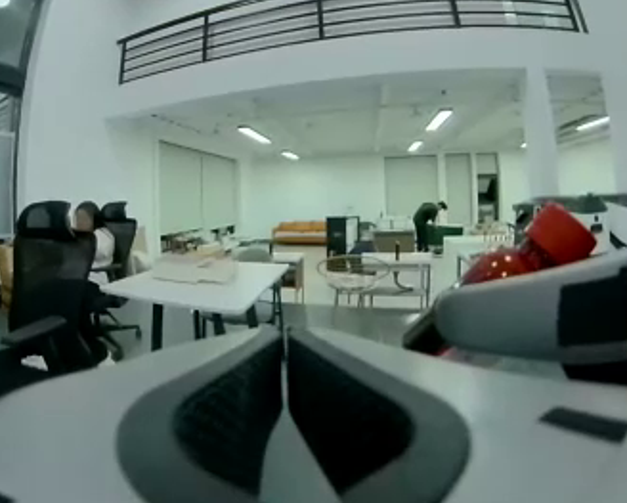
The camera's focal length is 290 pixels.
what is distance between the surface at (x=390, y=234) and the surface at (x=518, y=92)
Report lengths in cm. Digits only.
302
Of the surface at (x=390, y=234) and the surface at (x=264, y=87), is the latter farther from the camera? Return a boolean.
False
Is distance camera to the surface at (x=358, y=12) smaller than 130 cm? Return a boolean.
False
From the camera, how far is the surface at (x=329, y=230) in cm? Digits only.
539
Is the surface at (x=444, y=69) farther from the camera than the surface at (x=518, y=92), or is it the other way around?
surface at (x=518, y=92)
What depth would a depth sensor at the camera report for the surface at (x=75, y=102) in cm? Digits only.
259
